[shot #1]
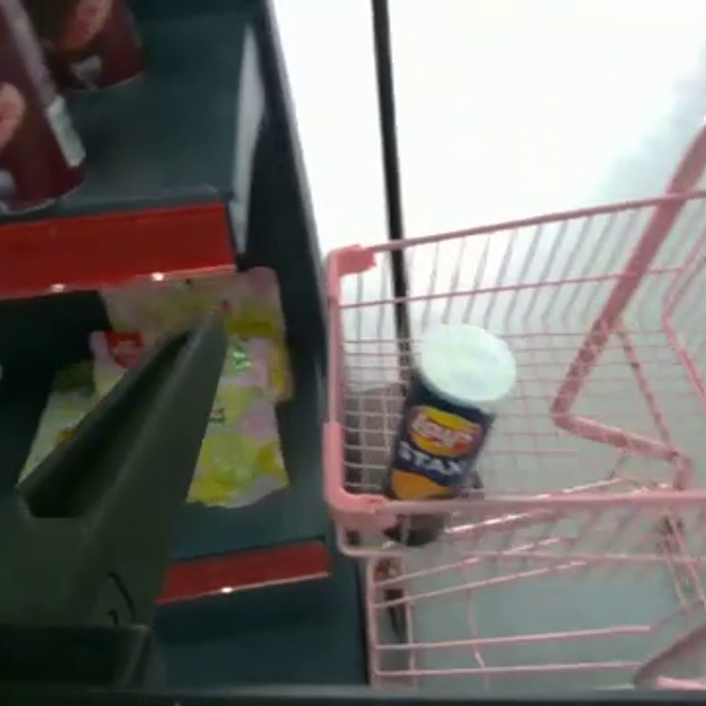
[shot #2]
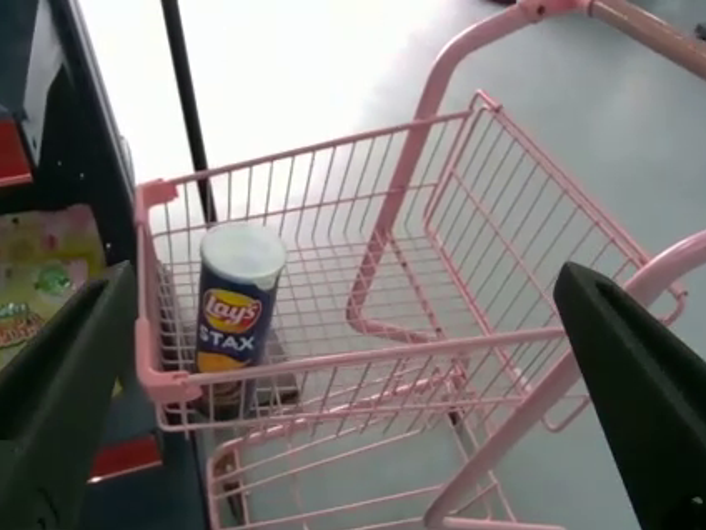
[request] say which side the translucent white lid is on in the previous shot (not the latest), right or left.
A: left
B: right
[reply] B
